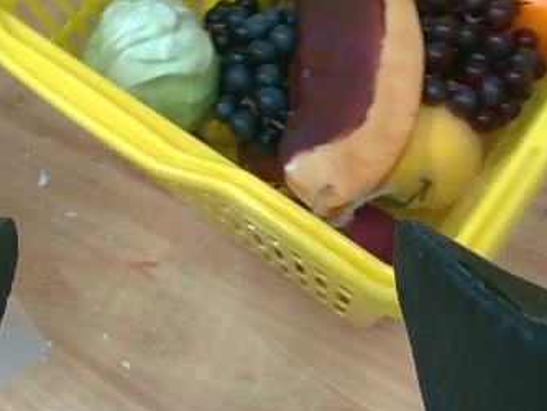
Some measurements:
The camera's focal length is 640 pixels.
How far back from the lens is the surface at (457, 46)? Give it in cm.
roughly 42 cm

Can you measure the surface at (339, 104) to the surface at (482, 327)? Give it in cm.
roughly 28 cm

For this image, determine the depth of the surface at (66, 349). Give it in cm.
roughly 45 cm

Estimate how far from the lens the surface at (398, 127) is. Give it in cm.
roughly 37 cm

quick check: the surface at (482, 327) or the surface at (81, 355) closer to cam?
the surface at (482, 327)

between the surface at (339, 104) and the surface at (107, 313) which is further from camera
the surface at (107, 313)

